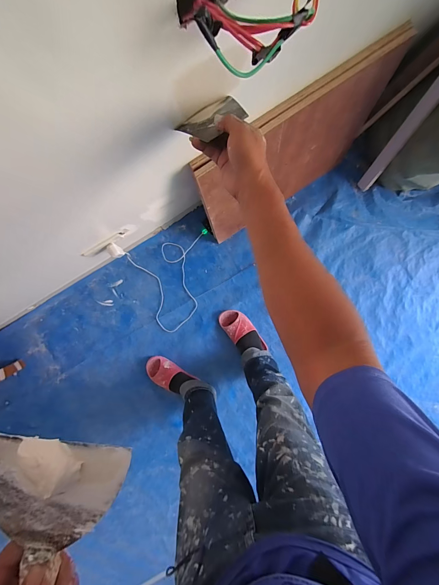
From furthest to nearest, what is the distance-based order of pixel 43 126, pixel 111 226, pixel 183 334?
pixel 183 334
pixel 111 226
pixel 43 126

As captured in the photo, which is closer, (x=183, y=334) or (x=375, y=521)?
(x=375, y=521)

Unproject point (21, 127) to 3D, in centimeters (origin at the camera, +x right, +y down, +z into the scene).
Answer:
(-24.0, -20.0, 33.3)

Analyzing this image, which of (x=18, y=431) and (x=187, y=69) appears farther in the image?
(x=18, y=431)

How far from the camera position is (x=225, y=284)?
1.171m

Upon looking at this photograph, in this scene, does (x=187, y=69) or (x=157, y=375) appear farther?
(x=157, y=375)

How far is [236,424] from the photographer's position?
1.224 metres

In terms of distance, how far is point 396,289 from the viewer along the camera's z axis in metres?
1.196

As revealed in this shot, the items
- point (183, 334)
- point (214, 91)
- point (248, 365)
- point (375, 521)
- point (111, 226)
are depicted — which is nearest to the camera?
point (375, 521)

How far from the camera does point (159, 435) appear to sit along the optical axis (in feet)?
4.148

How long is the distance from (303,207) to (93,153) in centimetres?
92.1

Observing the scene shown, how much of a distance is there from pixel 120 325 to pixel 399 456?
3.663 feet

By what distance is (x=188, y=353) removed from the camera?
119.2 centimetres

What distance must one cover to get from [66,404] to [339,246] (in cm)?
133.8

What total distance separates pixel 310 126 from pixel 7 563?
954 millimetres

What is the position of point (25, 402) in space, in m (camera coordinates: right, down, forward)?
(-0.809, 0.460, 1.144)

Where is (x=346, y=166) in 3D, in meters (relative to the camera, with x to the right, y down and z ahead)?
(0.533, -0.529, 1.153)

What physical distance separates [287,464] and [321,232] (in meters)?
0.894

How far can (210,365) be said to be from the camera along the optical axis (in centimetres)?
120.5

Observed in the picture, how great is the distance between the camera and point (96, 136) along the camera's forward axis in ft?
1.233

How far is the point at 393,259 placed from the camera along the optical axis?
1.186m

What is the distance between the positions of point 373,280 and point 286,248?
102.4cm

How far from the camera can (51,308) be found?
1.139 m
